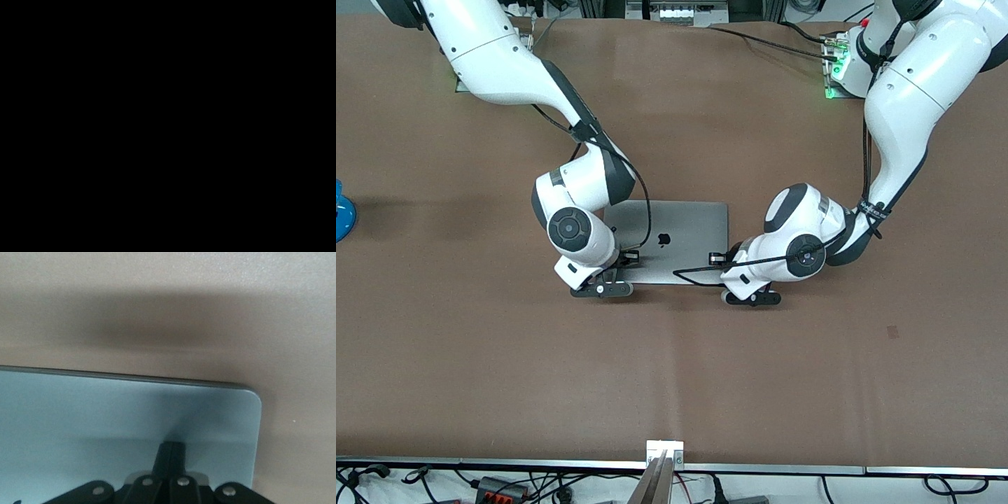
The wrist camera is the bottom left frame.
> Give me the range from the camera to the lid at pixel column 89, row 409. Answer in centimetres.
About 16.4 centimetres from the camera.
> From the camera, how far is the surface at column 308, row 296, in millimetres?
Close to 133 millimetres.
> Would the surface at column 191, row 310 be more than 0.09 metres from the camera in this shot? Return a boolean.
true
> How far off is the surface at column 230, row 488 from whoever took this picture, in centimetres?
11.1 centimetres from the camera.
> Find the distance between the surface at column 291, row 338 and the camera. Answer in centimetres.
About 14.1 centimetres.
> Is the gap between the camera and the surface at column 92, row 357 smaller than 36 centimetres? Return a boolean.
true
